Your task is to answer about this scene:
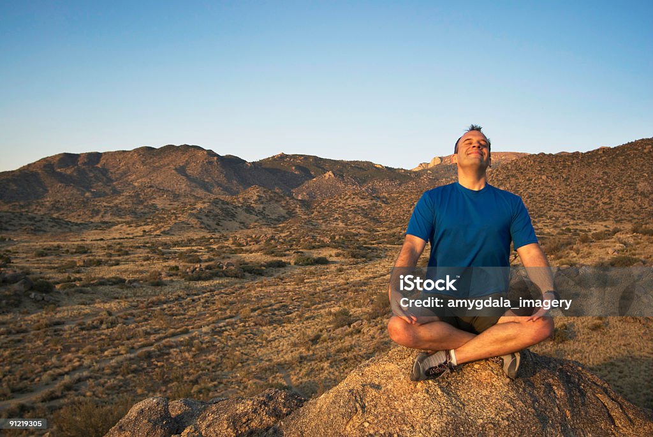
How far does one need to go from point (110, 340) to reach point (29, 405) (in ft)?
13.7

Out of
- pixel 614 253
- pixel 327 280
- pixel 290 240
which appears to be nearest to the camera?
pixel 614 253

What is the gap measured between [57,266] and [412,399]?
27278 mm

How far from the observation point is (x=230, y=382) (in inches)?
371

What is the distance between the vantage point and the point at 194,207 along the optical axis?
63156 millimetres

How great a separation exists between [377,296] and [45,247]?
32.3m

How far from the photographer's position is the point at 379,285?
1886 centimetres

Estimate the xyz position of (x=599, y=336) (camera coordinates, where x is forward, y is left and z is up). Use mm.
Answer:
(8102, -5766, -2490)

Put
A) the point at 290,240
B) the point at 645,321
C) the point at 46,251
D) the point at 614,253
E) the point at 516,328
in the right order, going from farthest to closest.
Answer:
the point at 290,240
the point at 46,251
the point at 614,253
the point at 645,321
the point at 516,328

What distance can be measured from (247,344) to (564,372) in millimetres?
10073

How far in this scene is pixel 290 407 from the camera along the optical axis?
423cm

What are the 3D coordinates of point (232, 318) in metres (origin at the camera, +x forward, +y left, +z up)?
(15.14, 3.71, -3.95)

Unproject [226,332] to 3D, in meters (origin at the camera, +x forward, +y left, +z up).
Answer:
(13.38, 3.50, -3.98)

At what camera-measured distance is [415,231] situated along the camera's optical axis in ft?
10.2

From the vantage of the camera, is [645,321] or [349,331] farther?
[349,331]

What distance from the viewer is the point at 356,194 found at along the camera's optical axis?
75.9 meters

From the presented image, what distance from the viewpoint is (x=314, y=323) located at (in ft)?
44.5

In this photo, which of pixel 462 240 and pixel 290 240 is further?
pixel 290 240

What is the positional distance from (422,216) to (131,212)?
78.9m

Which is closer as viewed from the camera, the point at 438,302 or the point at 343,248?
the point at 438,302

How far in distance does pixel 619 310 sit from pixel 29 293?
2121cm

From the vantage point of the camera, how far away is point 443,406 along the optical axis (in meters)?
3.04

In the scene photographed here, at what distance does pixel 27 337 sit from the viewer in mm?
12516
